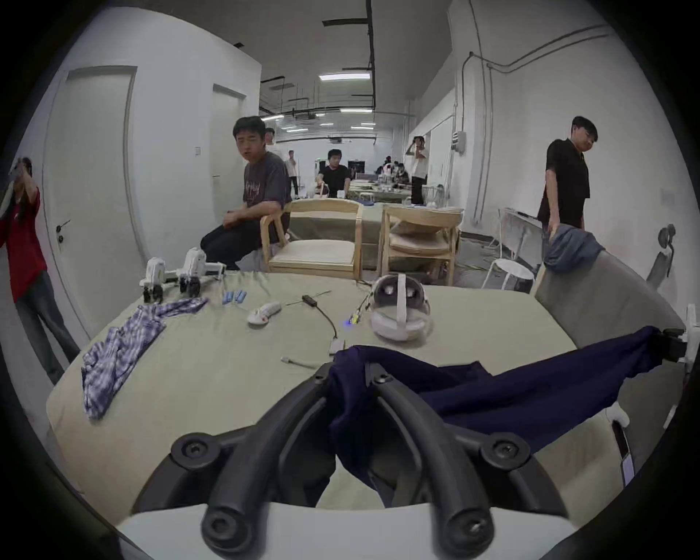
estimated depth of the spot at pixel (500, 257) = 259.1 centimetres
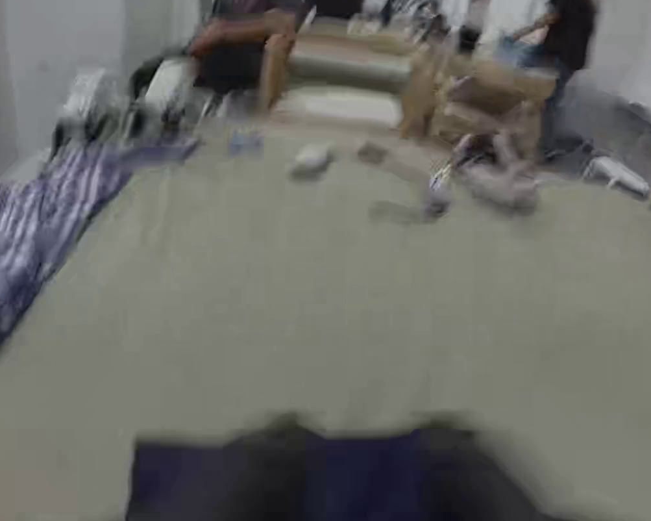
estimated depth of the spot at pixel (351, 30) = 136.8 centimetres
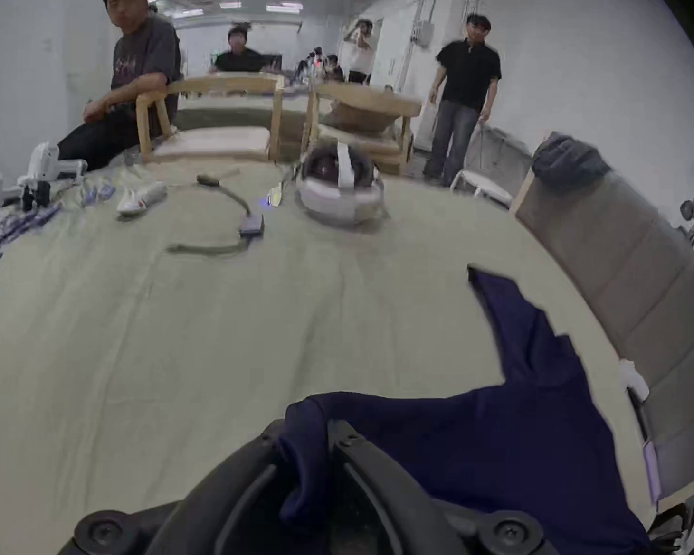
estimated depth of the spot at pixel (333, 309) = 35.2 centimetres
